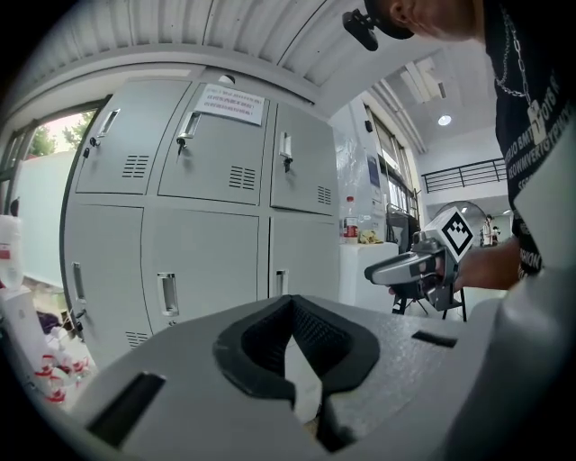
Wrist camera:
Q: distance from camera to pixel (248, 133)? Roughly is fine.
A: 36 centimeters
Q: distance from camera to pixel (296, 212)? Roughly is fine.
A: 43 centimeters
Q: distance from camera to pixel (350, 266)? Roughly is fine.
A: 51 centimeters
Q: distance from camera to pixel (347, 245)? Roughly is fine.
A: 56 centimeters
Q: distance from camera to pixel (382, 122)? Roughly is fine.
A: 312 centimeters
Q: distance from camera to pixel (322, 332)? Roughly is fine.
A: 7 centimeters
